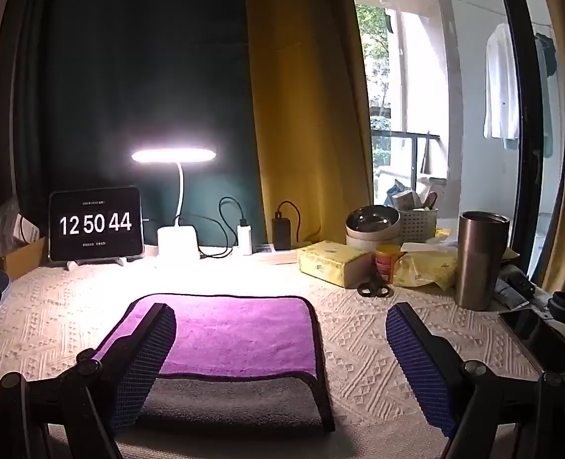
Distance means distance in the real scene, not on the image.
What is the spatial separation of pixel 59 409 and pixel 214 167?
672 millimetres

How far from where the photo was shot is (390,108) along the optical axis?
7.807 ft

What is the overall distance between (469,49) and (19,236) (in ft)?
9.519

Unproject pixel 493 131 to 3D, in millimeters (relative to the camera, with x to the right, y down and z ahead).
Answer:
(1392, -632, 1573)

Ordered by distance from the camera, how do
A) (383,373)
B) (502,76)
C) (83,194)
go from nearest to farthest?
(383,373), (83,194), (502,76)

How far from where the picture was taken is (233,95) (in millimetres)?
642

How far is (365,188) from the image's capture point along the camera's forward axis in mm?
710

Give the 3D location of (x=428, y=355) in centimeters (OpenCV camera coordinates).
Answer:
(4.5, 3.9, 8.0)

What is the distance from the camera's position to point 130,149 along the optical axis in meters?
0.682

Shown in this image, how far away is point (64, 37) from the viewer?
0.541m

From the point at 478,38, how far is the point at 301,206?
7.785 ft

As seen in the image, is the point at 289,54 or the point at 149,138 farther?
the point at 149,138

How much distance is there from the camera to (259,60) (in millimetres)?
629

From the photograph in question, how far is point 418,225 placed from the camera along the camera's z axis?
63.4 cm

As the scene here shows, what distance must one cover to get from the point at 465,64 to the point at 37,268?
2850 millimetres

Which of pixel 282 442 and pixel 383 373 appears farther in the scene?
pixel 383 373

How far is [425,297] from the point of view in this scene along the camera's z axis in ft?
1.589

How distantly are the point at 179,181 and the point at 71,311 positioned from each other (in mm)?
400

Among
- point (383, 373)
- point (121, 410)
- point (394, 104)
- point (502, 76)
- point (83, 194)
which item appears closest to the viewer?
point (121, 410)

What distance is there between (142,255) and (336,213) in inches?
18.69

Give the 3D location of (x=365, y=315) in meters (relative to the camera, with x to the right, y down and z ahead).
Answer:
(0.129, 0.135, 0.448)

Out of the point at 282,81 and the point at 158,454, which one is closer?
the point at 158,454

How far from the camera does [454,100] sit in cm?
198.5
